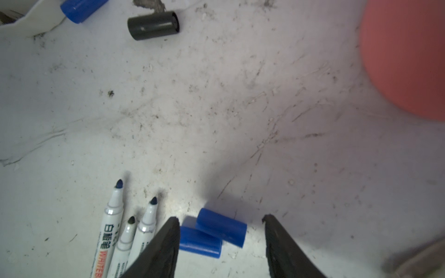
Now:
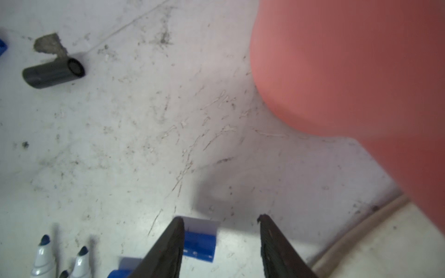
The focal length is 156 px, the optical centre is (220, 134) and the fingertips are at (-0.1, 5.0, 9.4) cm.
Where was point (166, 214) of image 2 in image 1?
[240, 180]
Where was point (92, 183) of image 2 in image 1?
[168, 139]
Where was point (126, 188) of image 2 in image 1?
[202, 148]
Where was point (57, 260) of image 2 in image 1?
[124, 206]
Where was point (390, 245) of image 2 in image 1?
out of view
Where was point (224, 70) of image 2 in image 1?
[331, 40]
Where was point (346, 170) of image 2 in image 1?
out of view
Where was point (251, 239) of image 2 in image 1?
[330, 222]
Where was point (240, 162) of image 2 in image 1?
[332, 140]
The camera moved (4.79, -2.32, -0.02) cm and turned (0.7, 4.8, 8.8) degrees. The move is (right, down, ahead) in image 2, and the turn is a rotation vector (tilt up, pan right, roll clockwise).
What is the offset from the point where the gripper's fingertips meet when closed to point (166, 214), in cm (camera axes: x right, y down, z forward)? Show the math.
Same point in image 1: (240, 180)
Lens distortion: small
With the camera's turn undone = (240, 180) rotated by (-0.7, -4.8, -8.8) degrees = (234, 179)
Parallax in x = 234 - 166 = 68 px
Pixels from centre = 234 - 220 = 14 px
Depth = (focal length * move right - pixels from centre * move ahead) / parallax = (156 * 4.79 - 14 * (-0.02)) / 68 = (747.24 - (-0.28)) / 68 = 747.52 / 68 = 11.0 cm
Right of the camera: about -3.7 cm
Down from the camera: about 5.3 cm
Offset = (right, down, depth) - fingertips = (-3.7, 5.3, 11.0) - (-0.1, 5.0, 9.4) = (-3.6, 0.3, 1.6) cm
Between the fingers? maybe
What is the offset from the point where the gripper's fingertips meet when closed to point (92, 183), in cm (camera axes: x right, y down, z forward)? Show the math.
Same point in image 1: (168, 139)
Lens distortion: small
With the camera's turn undone = (168, 139) rotated by (-0.7, -4.8, -8.8) degrees = (155, 150)
Parallax in x = 155 - 92 = 63 px
Pixels from centre = 155 - 220 = -65 px
Depth = (focal length * move right - pixels from centre * move ahead) / parallax = (156 * 4.79 - (-65) * (-0.02)) / 63 = (747.24 - 1.3) / 63 = 745.94 / 63 = 11.8 cm
Right of the camera: about -9.7 cm
Down from the camera: about 3.5 cm
Offset = (right, down, depth) - fingertips = (-9.7, 3.5, 11.8) - (-0.1, 5.0, 9.4) = (-9.6, -1.5, 2.4) cm
Between the fingers? no
